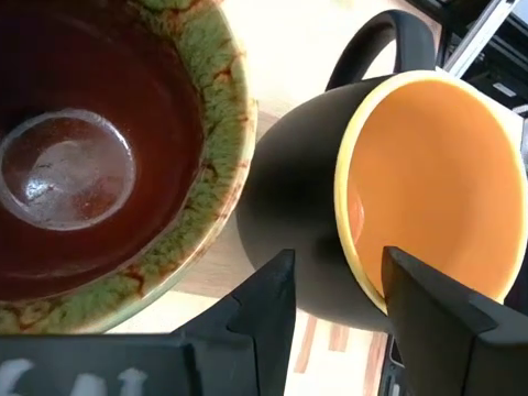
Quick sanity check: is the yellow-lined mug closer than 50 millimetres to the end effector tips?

No.

